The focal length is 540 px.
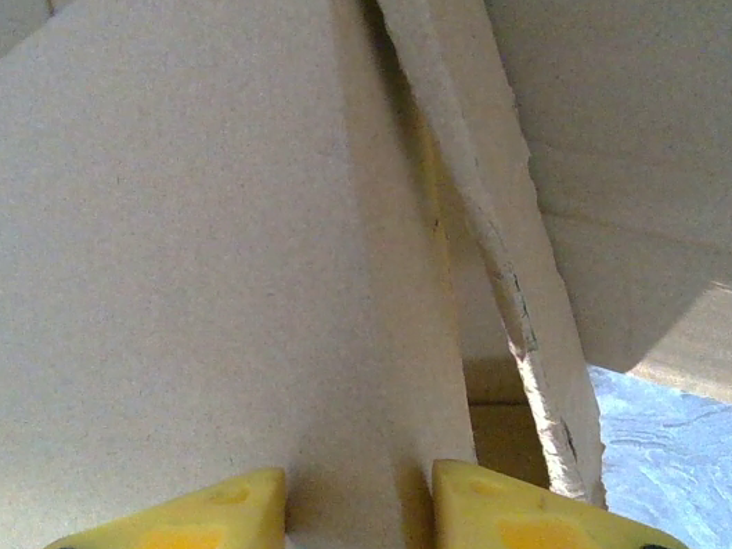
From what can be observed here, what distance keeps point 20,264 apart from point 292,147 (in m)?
0.105

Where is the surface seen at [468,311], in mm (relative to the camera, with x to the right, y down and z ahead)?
(34, 13, 183)

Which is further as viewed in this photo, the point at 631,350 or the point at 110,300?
the point at 631,350

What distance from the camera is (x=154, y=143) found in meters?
0.124

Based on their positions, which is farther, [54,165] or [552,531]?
[54,165]

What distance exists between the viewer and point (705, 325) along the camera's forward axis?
158 mm

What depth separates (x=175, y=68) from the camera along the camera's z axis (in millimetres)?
120

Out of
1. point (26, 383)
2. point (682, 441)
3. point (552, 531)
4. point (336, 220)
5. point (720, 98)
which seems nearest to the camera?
point (552, 531)

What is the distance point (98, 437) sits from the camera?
5.43 inches

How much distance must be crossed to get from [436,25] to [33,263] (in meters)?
0.127

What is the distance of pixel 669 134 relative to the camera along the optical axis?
0.459 ft

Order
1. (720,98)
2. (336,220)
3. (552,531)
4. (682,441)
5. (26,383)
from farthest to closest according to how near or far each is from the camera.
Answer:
(682,441), (26,383), (720,98), (336,220), (552,531)

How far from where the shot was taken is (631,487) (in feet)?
0.649

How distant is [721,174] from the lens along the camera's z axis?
139 mm

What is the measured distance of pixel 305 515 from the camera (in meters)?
0.105

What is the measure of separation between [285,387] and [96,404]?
0.064 meters

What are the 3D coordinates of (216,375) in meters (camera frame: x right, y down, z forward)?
(-0.032, 0.022, 0.115)

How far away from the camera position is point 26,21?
0.676 feet

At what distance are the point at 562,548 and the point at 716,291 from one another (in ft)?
0.373

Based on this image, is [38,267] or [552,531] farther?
[38,267]

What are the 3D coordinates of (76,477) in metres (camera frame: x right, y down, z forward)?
(-0.080, 0.056, 0.145)

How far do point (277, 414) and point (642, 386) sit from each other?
12.9 cm

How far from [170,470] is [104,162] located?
7.8 centimetres
